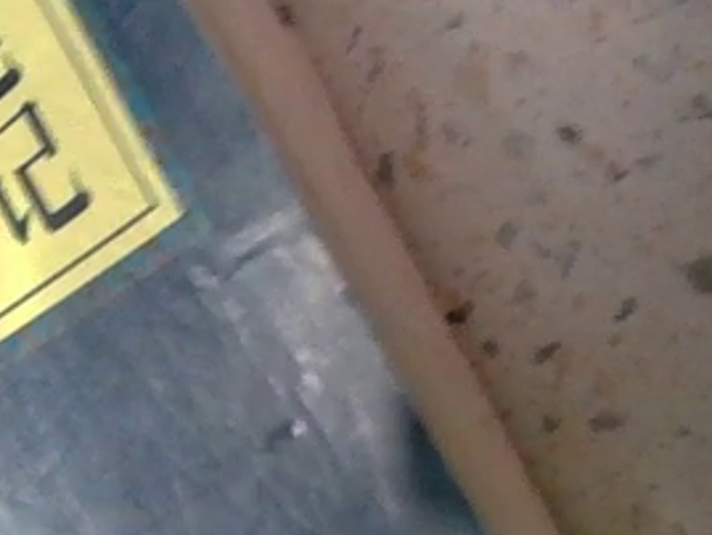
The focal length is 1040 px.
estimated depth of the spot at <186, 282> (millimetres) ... 95
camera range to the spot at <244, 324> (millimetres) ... 94
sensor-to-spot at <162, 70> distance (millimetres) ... 92
